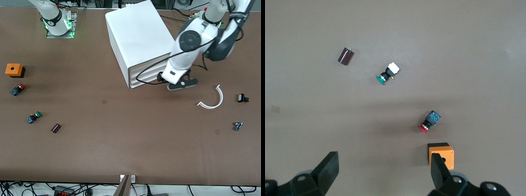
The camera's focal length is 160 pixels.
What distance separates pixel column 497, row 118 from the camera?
I'd estimate 57.4 cm.
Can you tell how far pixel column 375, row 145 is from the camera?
The camera is 58.4 cm from pixel column 375, row 145.
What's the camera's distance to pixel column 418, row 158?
Pixel column 418, row 158 sits about 59.4 cm away.
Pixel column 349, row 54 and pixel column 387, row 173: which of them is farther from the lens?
It's pixel column 387, row 173.
